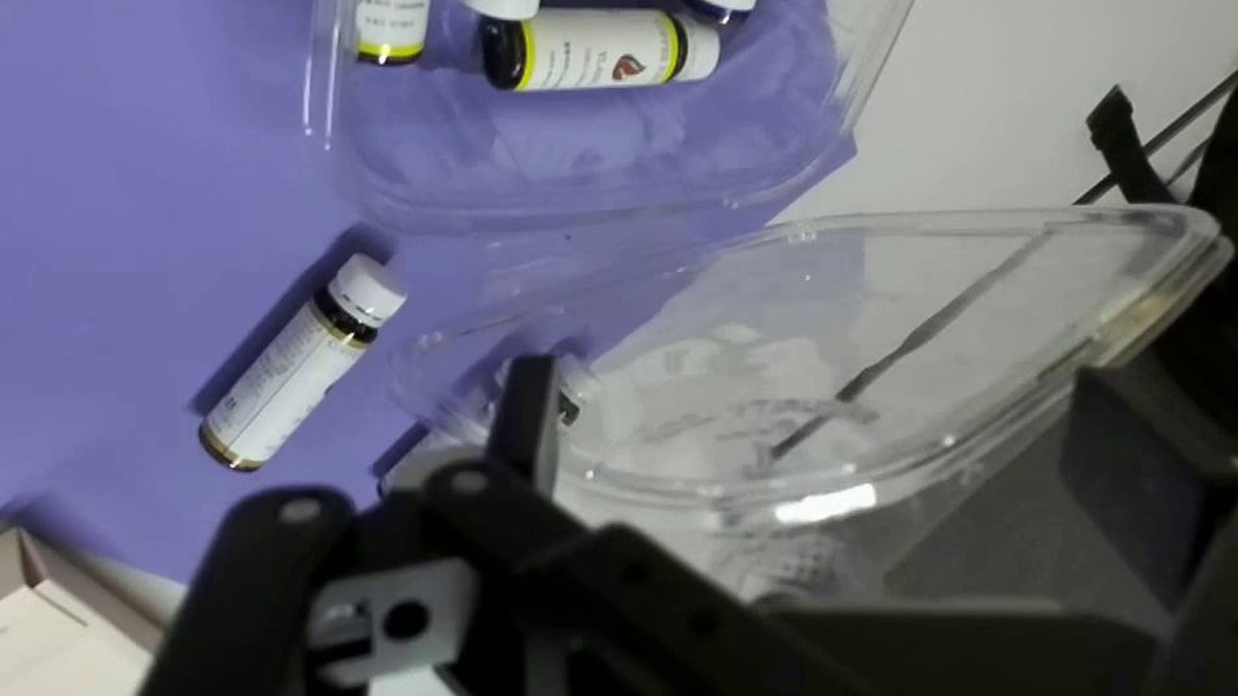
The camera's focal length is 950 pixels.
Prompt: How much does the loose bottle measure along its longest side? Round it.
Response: 0.08 meters.

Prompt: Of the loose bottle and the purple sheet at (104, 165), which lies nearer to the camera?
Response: The purple sheet.

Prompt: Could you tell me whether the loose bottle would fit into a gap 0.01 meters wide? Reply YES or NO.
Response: NO.

